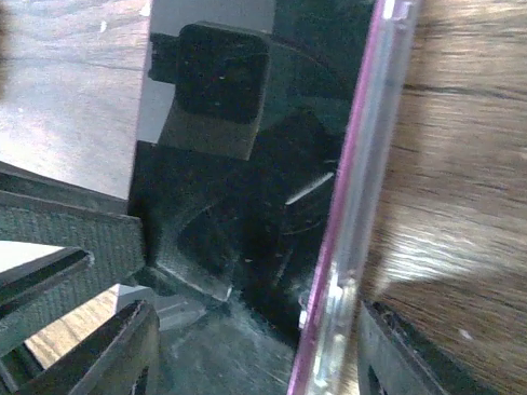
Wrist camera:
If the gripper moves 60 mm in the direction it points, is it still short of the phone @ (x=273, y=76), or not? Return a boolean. false
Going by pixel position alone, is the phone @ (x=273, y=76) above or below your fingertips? above
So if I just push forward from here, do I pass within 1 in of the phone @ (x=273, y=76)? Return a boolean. false
